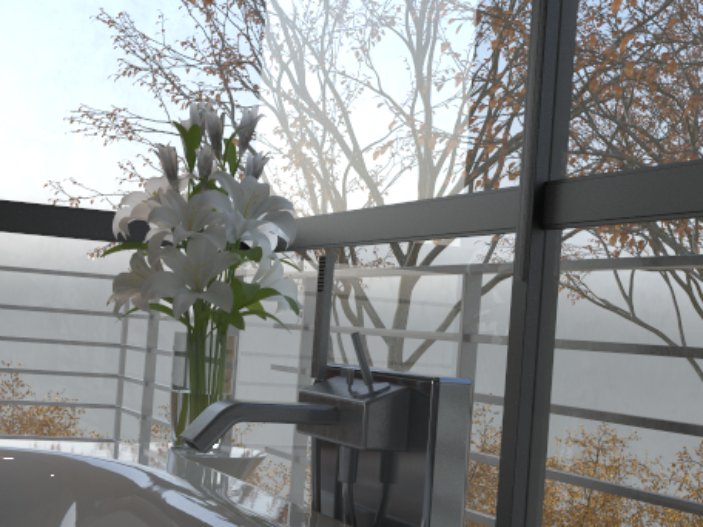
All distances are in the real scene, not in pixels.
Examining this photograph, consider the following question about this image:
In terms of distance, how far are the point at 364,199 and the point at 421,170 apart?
52.2 ft

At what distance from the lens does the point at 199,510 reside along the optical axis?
198 centimetres

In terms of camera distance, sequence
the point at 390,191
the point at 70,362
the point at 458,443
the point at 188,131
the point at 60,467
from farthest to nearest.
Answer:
the point at 70,362, the point at 390,191, the point at 188,131, the point at 60,467, the point at 458,443

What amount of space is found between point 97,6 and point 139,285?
4019mm

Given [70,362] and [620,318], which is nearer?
[620,318]

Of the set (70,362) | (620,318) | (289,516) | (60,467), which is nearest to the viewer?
(289,516)

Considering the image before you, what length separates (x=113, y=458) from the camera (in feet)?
8.24

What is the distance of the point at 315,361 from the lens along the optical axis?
2074 millimetres

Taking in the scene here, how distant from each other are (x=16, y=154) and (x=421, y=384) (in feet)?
16.6

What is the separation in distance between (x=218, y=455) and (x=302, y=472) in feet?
15.2

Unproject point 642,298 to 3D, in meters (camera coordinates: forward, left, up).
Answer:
(3.62, -0.77, -0.09)

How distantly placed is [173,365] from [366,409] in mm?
1312

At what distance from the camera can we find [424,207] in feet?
10.2

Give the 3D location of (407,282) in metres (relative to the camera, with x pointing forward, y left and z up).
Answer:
(22.04, -0.91, -0.31)

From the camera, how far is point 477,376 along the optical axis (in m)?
4.34

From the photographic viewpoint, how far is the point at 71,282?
6568 millimetres

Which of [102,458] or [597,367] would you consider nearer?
[102,458]

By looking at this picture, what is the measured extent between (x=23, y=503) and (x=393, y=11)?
3.33m

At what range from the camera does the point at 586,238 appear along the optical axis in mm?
3901

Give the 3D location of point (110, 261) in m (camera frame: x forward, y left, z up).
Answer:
(6.63, 1.16, 0.01)

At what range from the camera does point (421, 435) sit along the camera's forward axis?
5.84 feet

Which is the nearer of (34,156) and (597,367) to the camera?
(597,367)

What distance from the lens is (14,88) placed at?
21.4ft
